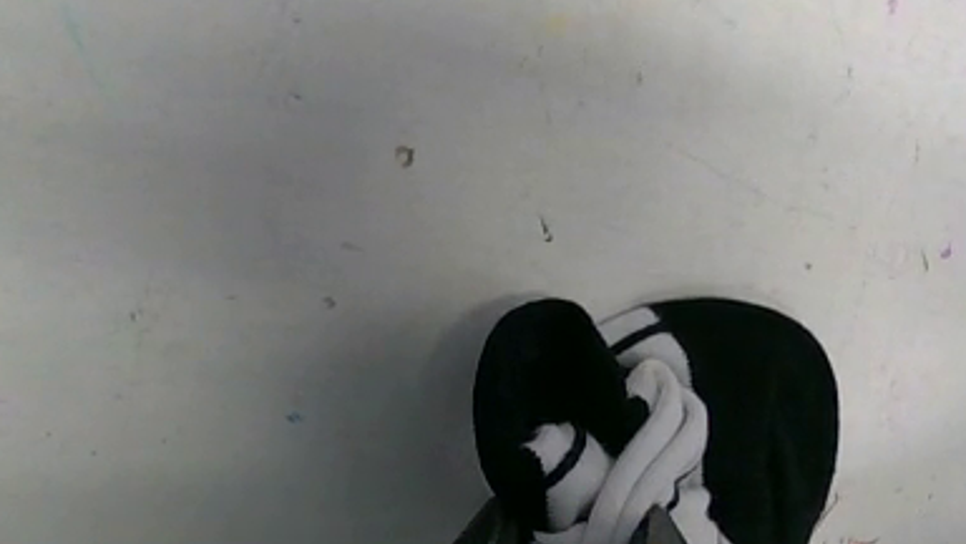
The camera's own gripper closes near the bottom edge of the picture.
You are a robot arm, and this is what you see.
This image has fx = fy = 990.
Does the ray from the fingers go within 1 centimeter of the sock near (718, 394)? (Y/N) N.
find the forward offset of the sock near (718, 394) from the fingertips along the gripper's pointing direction Close to 3.0 centimeters.
